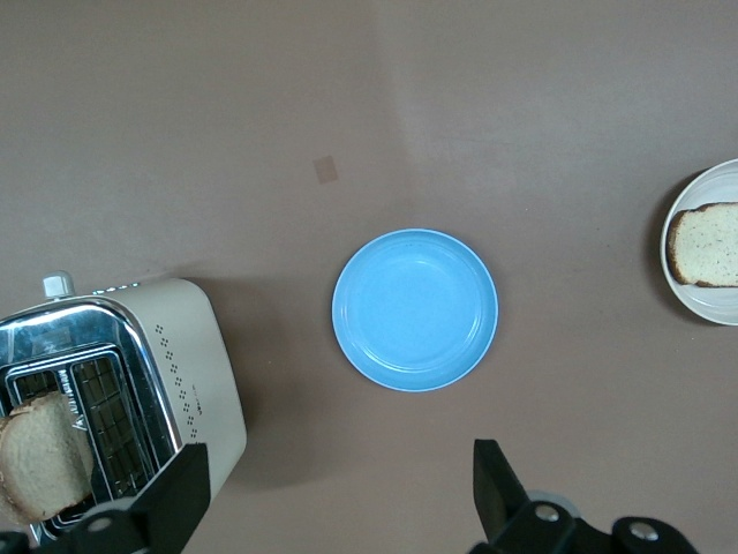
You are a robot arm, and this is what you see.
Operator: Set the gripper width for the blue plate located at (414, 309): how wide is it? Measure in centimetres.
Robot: 19.8 cm
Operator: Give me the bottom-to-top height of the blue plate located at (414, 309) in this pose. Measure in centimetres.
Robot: 1.9 cm
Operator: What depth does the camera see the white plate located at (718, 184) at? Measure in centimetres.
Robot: 52.9 cm
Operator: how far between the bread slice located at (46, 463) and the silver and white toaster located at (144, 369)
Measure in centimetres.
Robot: 11.3 cm
